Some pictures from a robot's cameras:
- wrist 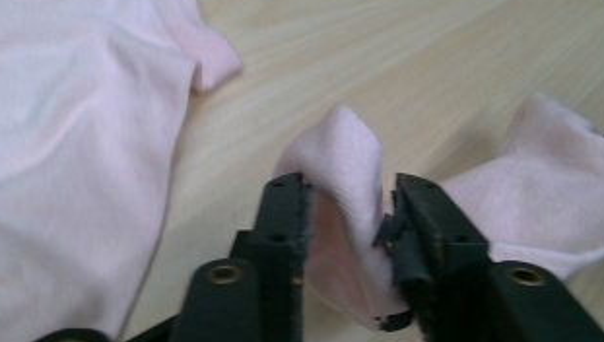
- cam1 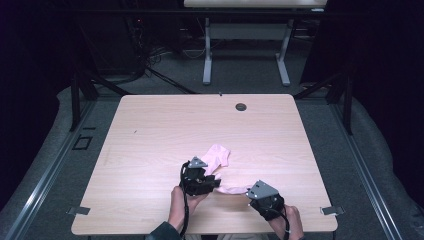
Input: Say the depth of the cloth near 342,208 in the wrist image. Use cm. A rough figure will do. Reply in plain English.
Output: It's roughly 9 centimetres from the lens.
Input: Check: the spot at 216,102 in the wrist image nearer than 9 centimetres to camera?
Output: No.
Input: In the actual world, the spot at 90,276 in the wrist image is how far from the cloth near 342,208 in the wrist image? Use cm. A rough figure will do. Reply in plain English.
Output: Straight line: 8 centimetres.
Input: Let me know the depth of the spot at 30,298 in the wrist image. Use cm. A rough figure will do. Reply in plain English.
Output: Maybe 10 centimetres.
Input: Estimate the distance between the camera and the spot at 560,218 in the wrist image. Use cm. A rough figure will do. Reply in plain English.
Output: The spot at 560,218 in the wrist image sits about 11 centimetres away.
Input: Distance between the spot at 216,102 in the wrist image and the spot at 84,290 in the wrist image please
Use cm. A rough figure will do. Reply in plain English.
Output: It comes to 9 centimetres.
